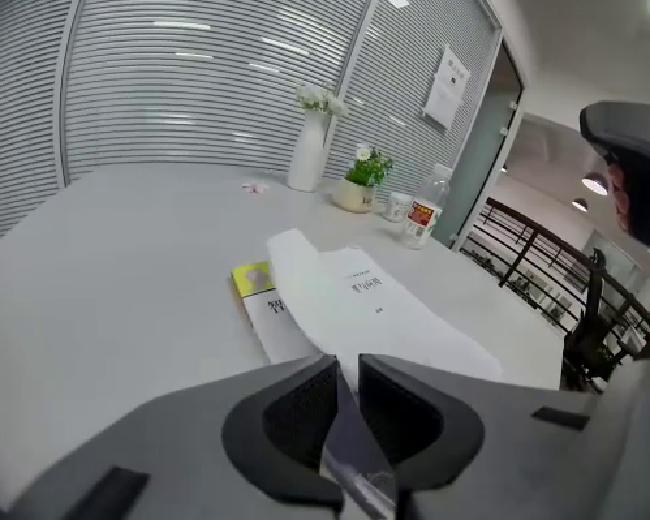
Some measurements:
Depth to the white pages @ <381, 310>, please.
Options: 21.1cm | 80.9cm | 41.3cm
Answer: 21.1cm
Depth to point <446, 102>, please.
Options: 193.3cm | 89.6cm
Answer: 89.6cm
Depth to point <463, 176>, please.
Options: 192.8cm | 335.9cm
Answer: 192.8cm
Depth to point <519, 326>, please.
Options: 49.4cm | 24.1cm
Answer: 24.1cm
